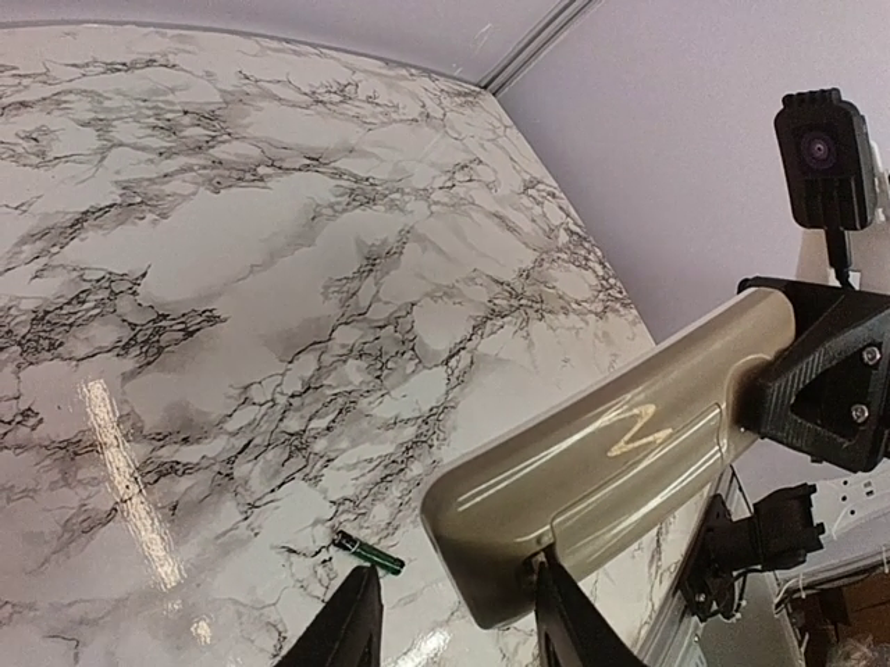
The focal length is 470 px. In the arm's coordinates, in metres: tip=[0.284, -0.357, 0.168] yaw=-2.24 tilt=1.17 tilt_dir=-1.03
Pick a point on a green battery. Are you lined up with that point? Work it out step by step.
Green battery: at (344, 541)
Spot straight below the gripper: (458, 587)
Offset right in the picture ≈ 0.043 m (as if seen from straight overhead; perspective puts the point's pixel left of the landing spot)
Offset up in the picture ≈ 0.039 m
Picture right, in the arm's axes = (cos(yaw), sin(yaw)) = (cos(-2.24), sin(-2.24)) = (-0.620, -0.784)
Picture up, in the arm's axes = (-sin(yaw), cos(yaw)) = (0.784, -0.620)
Move = offset right * picture right + offset up * picture up = 0.043 * (-0.620, -0.784) + 0.039 * (0.784, -0.620) = (0.004, -0.058) m
Target = tip + move = (0.284, -0.357) + (0.004, -0.058) = (0.288, -0.415) m
Distance to move = sqrt(0.004^2 + (-0.058)^2) = 0.058 m
Lined up (within 0.02 m)? 0.058 >= 0.02, so no
